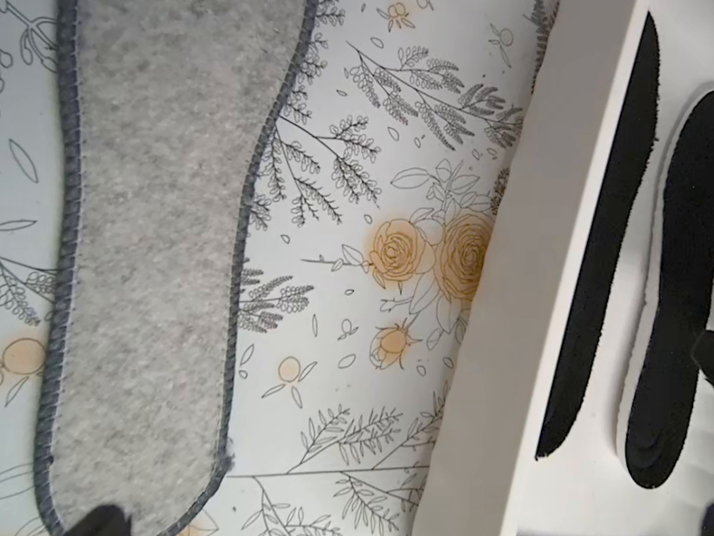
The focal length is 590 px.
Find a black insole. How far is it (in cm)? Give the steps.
Location: (703, 157)
Edge pixels: (653, 487), (713, 91)
Size in the image = √((713 − 653)² + (487 − 91)²) = 401 px
Real size ≈ 22.9 cm
Distance from the camera = focal length × real size / size in the image = 590 × 22.9 / 401 = 33.7 cm
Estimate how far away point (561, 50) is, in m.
0.280
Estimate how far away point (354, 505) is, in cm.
25.2
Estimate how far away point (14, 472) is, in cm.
18.5
